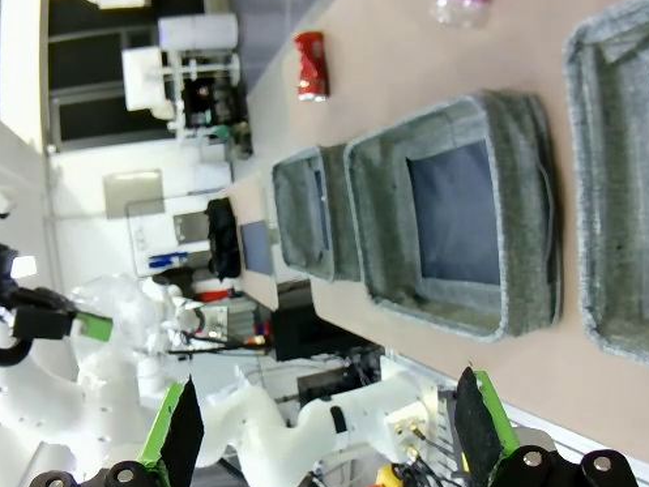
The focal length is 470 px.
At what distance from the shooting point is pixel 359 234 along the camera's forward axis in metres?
0.641

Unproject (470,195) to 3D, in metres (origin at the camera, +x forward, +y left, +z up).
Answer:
(0.522, -0.164, 0.055)

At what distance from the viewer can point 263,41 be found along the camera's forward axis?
3894mm

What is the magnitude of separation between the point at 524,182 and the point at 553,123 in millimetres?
67

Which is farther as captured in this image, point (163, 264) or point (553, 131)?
point (163, 264)

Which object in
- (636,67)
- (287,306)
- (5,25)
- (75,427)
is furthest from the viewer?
(5,25)

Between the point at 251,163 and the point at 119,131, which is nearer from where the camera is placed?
the point at 251,163

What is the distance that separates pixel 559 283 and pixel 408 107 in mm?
323

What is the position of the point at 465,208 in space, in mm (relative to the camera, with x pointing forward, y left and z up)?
(535, -162, 41)

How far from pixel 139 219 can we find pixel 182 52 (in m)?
1.986

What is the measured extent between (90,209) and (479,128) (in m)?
5.538

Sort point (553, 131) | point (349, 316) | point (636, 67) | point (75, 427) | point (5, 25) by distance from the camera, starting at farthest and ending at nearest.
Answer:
point (5, 25) → point (349, 316) → point (75, 427) → point (553, 131) → point (636, 67)

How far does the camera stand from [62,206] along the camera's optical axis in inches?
200.37

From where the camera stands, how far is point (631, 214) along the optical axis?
0.317m

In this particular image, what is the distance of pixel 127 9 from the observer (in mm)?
5290

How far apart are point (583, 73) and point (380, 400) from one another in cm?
79.1

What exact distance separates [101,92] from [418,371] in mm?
5566

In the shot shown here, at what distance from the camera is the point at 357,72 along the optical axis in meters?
0.742

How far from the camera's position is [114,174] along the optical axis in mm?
5272

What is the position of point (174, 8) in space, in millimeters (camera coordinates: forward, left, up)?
(5431, 1860, 3028)

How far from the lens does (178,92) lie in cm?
461.6

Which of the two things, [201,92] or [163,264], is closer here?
[201,92]

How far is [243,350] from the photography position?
6.929ft
